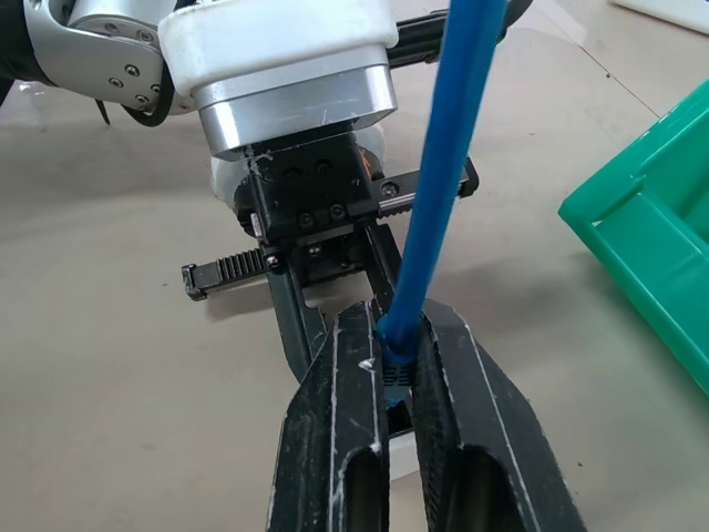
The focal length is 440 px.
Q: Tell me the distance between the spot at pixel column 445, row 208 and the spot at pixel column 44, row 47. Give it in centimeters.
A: Estimated: 20.0 cm.
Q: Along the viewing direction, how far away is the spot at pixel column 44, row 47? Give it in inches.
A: The depth is 7.0 in.
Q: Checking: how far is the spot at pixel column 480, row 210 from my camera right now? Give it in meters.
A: Around 0.202 m.
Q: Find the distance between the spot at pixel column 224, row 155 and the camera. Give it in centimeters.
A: About 11.3 cm from the camera.
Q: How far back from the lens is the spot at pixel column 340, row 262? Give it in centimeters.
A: It's 15.3 cm away.
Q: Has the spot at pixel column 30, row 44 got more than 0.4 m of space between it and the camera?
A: nope
